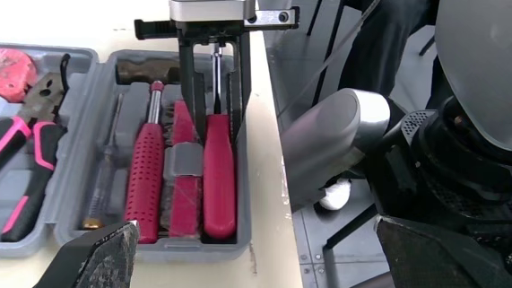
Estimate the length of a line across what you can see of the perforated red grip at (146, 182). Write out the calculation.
Actual size ≈ 2.1 cm
Edges: (129, 181), (161, 184)
Size in the image = sqrt((161 - 129)^2 + (184 - 181)^2) = 32 px
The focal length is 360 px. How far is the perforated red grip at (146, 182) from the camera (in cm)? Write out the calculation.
Depth = focal length * actual size / size in the image = 360 * 2.1 / 32 = 23.6 cm
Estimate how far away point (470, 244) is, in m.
0.073
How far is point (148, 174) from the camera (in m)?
0.239
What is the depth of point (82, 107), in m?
0.270
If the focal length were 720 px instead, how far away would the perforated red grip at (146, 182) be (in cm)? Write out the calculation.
Depth = focal length * actual size / size in the image = 720 * 2.1 / 32 = 47.2 cm
